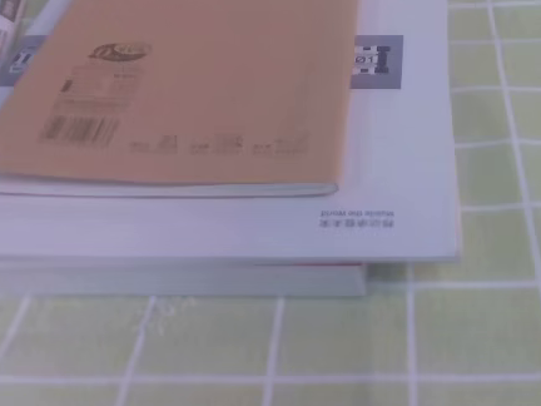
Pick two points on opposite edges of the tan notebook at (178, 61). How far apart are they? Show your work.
Physical span ≈ 13.9 cm
Endpoints: (34, 59), (350, 65)
Span in the image = √((350 - 34)² + (65 - 59)²) = 316 px
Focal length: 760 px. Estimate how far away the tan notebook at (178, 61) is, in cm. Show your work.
Distance from the camera = focal length × physical span / span in the image = 760 × 13.9 / 316 = 33.4 cm
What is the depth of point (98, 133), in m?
0.302
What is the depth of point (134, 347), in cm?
26.2
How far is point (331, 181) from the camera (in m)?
0.279
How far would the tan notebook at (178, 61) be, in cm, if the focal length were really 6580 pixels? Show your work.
Distance from the camera = focal length × physical span / span in the image = 6580 × 13.9 / 316 = 289.4 cm
